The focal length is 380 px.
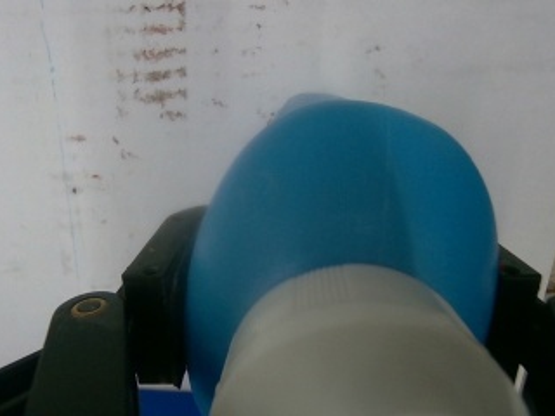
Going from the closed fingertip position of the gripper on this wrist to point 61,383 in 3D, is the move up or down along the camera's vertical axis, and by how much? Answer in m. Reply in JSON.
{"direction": "down", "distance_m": 0.018}

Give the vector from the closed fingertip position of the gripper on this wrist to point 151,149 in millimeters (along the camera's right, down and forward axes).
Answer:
(-83, -42, 109)

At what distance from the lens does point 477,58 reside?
22.0 cm

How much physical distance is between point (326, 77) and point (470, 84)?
0.086 metres

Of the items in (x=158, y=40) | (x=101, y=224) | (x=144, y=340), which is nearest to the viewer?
(x=144, y=340)

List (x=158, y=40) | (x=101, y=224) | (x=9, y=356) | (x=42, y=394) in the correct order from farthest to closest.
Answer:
(x=9, y=356)
(x=101, y=224)
(x=158, y=40)
(x=42, y=394)

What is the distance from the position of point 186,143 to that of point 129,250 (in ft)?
0.256

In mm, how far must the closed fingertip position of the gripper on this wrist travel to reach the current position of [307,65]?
140

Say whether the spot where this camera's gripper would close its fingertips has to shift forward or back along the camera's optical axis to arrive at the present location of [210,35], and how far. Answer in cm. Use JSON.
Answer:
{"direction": "forward", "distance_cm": 10.0}

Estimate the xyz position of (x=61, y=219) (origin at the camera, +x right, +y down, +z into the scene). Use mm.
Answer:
(-134, 7, 232)

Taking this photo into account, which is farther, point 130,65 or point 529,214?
point 529,214

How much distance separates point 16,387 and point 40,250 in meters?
0.200

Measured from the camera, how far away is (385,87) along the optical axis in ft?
0.731

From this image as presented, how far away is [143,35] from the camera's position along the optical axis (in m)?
0.210

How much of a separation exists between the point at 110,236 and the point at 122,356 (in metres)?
0.193

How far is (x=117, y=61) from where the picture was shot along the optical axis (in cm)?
21.1

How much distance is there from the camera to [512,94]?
0.225 metres

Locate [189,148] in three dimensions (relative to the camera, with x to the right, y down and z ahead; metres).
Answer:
(-0.052, -0.036, 0.224)

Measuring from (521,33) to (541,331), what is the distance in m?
0.212

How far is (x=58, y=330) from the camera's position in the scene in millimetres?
66

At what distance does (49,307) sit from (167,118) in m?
0.150

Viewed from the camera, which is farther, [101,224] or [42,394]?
[101,224]

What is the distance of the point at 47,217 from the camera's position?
0.760ft

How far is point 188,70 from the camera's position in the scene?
0.216m

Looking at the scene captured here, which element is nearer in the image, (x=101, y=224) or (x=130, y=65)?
(x=130, y=65)

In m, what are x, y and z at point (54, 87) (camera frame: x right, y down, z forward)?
(-0.128, -0.069, 0.213)

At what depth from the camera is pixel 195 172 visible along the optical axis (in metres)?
0.227
